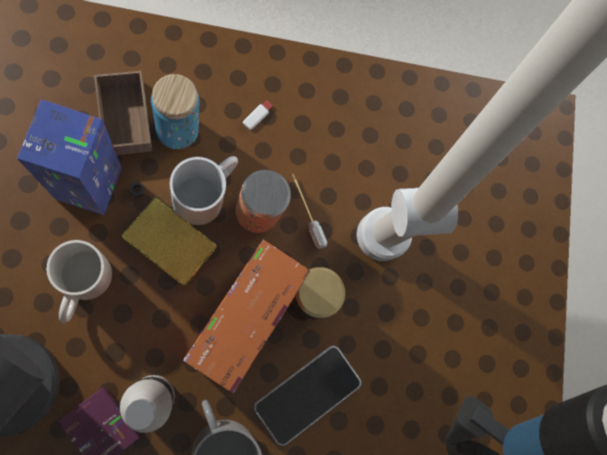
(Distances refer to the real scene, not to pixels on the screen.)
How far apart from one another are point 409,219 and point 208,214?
0.28 meters

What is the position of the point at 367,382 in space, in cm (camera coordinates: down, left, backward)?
(22.8, -9.4, -94.4)

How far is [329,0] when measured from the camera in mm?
1750

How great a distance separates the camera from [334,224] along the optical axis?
3.212 ft

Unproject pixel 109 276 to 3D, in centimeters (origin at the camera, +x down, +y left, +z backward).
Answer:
(6.9, 27.2, -88.8)

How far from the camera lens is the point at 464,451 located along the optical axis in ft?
2.21

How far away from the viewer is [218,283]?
933 mm

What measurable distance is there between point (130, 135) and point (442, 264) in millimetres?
515

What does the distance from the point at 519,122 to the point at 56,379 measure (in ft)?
2.18

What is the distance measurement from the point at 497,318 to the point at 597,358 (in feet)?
2.84

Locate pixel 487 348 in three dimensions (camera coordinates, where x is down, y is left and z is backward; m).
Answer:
(0.186, -0.281, -0.984)

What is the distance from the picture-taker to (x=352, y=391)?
0.93 meters

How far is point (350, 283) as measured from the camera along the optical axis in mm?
966

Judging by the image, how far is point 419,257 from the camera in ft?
3.26

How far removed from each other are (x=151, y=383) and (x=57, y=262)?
0.23m

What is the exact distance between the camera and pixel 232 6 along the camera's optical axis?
5.574 feet

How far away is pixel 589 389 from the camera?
5.490ft
